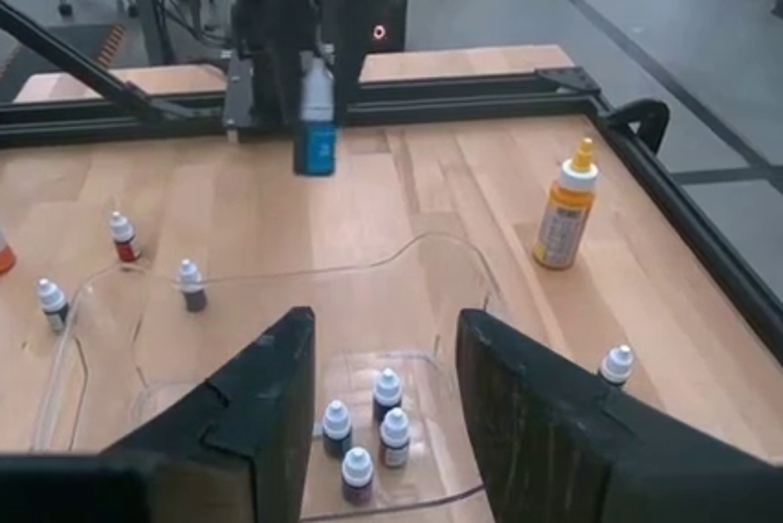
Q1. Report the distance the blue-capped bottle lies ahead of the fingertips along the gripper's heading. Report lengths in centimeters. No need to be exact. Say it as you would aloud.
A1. sixteen centimetres

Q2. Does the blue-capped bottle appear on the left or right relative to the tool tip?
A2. left

